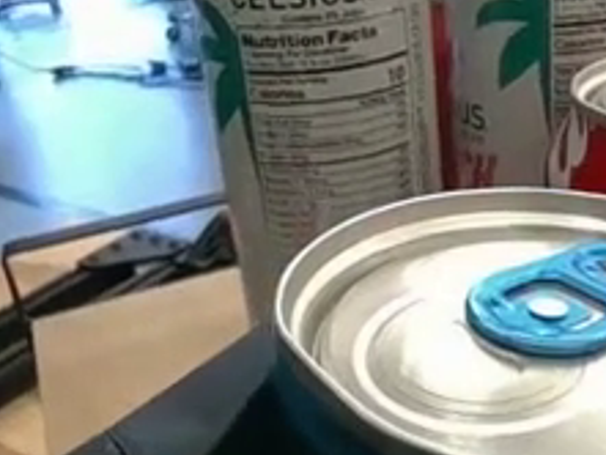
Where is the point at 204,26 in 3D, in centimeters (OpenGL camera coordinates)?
(-2.2, 4.8, -21.7)

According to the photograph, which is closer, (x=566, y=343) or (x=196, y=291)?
(x=566, y=343)

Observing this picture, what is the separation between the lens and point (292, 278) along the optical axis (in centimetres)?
9.2

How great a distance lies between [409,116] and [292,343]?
147 millimetres

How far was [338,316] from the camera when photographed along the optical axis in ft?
0.291

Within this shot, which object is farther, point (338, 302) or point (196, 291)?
point (196, 291)

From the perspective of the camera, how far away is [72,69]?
4.075 metres

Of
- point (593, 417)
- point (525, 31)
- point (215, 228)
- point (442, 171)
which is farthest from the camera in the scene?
point (215, 228)

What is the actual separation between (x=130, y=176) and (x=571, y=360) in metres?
3.019

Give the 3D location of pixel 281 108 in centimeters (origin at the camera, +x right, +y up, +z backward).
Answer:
(-0.4, 2.8, -21.4)

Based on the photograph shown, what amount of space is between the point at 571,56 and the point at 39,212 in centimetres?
279.0

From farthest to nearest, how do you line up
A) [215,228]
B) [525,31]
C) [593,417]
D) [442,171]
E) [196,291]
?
[215,228]
[196,291]
[442,171]
[525,31]
[593,417]

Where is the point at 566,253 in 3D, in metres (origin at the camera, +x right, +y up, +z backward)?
(0.028, -0.003, -0.093)

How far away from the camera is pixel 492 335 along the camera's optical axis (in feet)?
0.269

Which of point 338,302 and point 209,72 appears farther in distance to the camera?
point 209,72

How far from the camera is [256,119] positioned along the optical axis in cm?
21.8

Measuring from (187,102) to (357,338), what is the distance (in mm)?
3668

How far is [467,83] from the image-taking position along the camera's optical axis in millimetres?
236

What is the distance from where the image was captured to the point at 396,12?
0.208 meters

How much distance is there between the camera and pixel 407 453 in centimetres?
6.9

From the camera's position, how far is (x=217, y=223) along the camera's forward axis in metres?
0.722

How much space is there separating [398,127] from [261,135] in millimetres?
33

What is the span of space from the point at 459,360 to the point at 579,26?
0.515ft
